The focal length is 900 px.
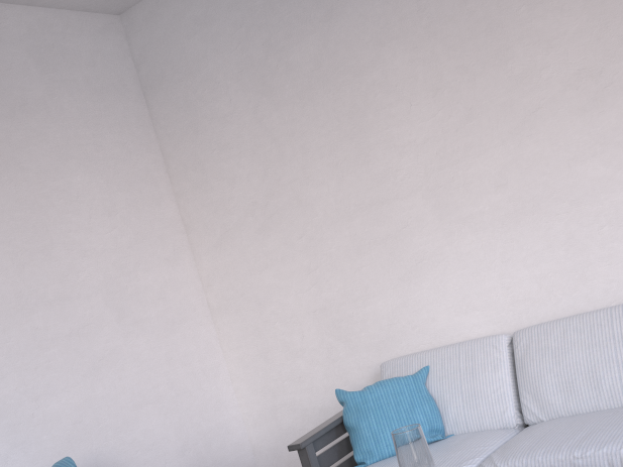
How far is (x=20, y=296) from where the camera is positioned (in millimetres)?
3966

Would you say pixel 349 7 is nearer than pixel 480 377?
No

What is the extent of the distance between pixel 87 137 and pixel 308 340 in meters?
1.50

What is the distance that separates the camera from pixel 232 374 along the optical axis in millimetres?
4808

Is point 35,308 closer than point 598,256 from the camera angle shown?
No

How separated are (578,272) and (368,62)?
4.38 feet

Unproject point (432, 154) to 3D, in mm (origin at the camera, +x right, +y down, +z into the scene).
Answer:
(535, -345, 3965)

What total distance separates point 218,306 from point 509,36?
6.84ft

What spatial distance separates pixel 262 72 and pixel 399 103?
79 cm

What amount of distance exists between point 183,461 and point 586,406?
6.69 feet

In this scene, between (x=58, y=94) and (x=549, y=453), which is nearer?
(x=549, y=453)

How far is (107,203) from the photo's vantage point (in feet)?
14.8

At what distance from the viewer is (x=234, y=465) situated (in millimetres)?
4657

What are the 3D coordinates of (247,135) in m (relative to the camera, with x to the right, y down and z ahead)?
(-0.32, -0.49, 4.55)

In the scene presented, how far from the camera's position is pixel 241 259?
467 centimetres

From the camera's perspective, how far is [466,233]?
3910mm

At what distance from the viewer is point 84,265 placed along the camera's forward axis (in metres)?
4.28

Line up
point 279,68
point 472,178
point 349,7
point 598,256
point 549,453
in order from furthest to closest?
point 279,68
point 349,7
point 472,178
point 598,256
point 549,453

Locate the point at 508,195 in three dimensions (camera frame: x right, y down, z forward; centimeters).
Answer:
(83, -16, 378)

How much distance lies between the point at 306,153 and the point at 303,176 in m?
0.11

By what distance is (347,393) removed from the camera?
3.75 meters

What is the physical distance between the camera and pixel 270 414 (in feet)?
15.4

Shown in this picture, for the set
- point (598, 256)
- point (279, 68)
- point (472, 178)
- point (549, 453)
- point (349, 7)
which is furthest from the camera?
point (279, 68)
